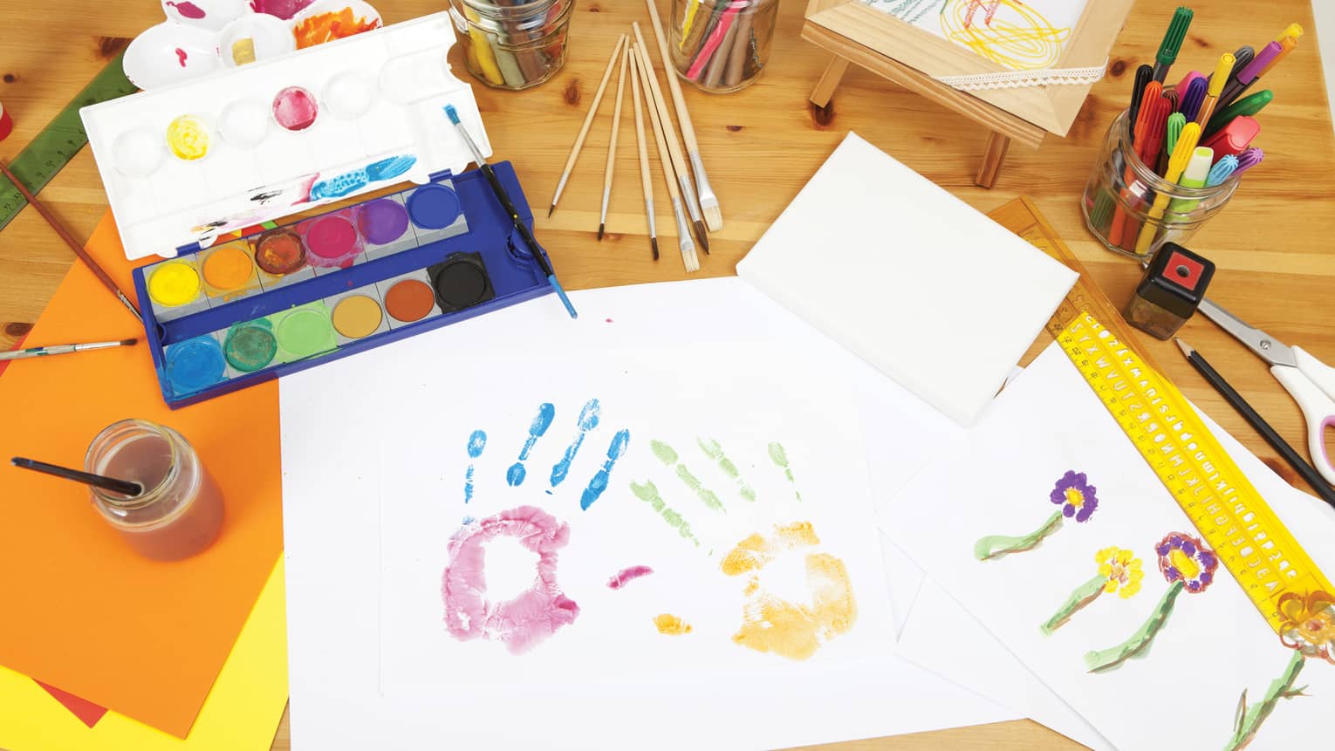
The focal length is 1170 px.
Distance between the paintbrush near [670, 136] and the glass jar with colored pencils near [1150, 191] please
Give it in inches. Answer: About 11.0 inches
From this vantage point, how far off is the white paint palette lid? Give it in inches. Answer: About 27.3 inches
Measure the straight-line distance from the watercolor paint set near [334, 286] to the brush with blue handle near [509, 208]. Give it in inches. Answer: About 4.4 inches
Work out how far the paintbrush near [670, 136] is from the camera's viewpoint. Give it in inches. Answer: About 28.2 inches
